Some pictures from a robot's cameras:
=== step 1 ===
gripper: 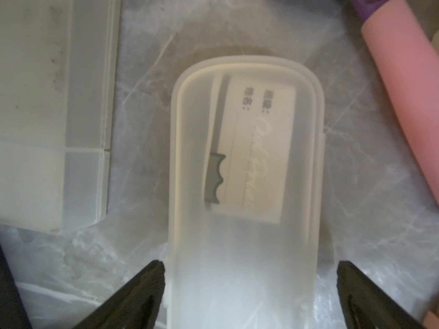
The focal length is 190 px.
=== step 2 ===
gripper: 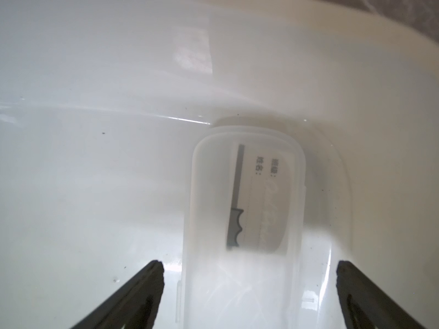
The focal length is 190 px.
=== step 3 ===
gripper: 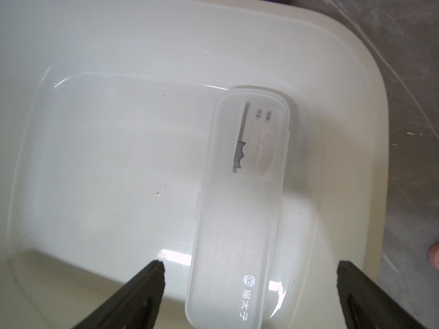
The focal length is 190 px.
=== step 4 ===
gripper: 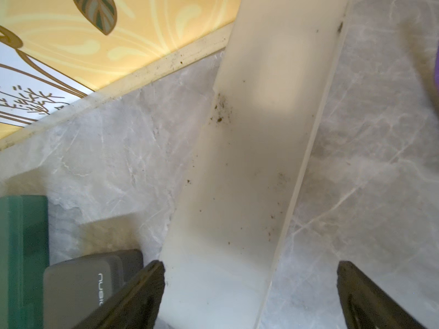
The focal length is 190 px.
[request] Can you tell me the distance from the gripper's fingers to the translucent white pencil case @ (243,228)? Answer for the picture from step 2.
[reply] 2.8 centimetres
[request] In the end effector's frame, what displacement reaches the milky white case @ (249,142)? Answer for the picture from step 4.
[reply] Right by 0.2 centimetres, then up by 4.8 centimetres, then forward by 4.7 centimetres
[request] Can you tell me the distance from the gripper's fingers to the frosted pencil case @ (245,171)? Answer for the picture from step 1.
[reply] 4.9 centimetres
